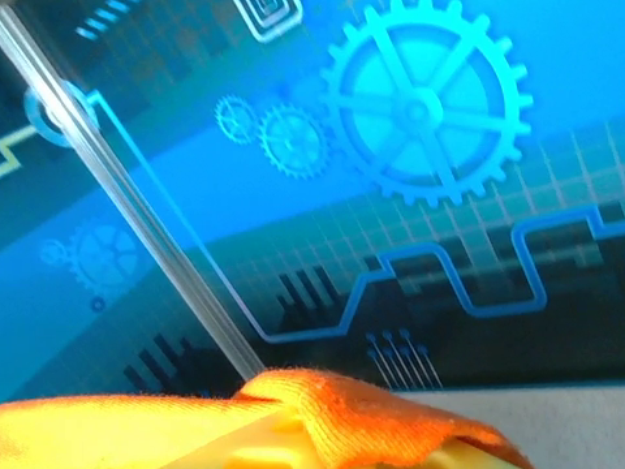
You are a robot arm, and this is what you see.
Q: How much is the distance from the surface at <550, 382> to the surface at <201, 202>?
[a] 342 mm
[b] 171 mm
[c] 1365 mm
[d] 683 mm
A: [d] 683 mm
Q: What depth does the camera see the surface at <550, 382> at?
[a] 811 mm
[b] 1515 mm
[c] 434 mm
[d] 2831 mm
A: [a] 811 mm
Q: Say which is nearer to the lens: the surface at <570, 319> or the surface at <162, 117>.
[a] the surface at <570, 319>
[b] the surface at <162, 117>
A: [a] the surface at <570, 319>
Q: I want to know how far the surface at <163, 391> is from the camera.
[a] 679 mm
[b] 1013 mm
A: [b] 1013 mm
